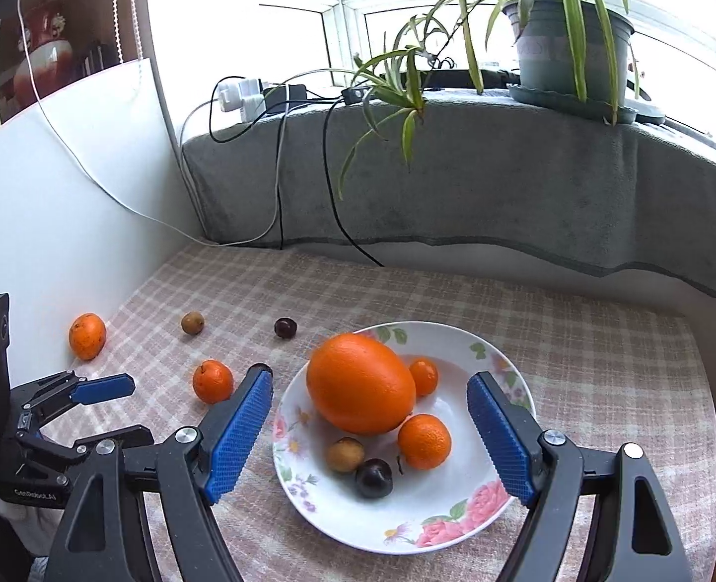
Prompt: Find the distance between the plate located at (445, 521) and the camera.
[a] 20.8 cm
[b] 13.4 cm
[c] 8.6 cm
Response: [b] 13.4 cm

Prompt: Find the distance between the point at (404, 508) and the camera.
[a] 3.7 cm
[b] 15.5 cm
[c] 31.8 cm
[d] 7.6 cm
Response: [b] 15.5 cm

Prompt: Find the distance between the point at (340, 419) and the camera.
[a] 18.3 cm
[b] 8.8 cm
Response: [a] 18.3 cm

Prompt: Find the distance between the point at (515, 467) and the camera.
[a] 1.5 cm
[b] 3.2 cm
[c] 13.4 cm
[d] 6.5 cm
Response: [d] 6.5 cm

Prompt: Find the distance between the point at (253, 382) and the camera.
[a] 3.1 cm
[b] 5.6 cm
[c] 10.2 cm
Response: [c] 10.2 cm

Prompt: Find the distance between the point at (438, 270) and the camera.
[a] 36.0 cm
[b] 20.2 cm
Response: [a] 36.0 cm

